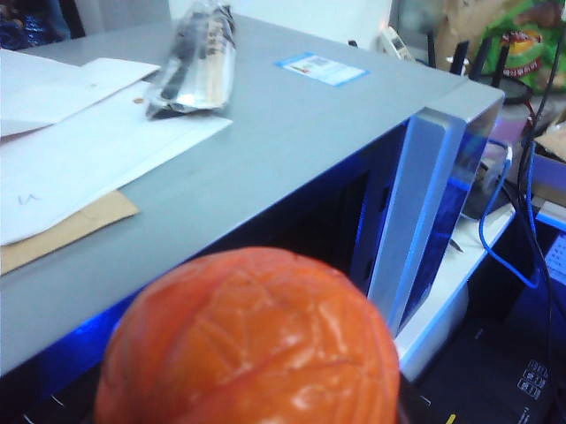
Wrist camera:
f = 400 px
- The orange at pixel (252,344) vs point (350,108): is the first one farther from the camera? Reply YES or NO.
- NO.
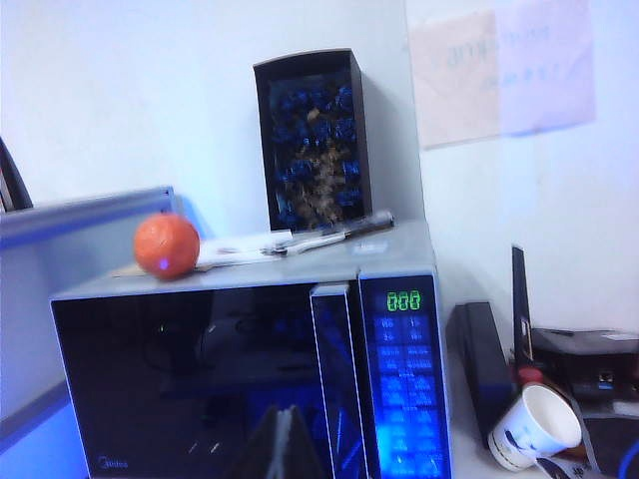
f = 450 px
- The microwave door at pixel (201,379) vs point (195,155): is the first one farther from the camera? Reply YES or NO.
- NO.
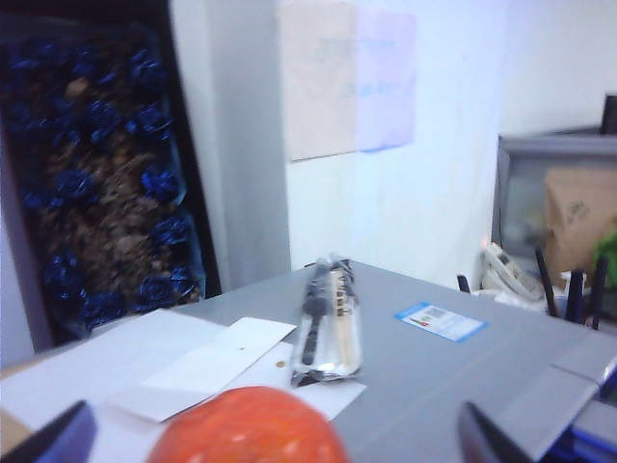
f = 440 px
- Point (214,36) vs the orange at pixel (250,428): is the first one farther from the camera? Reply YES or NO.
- YES.
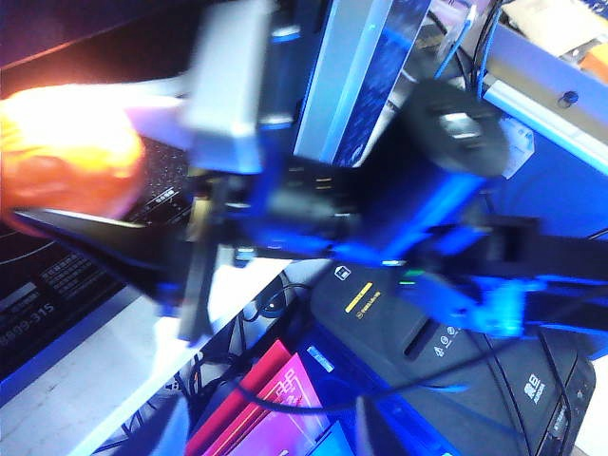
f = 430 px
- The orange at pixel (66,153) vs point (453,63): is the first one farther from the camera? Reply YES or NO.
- NO.
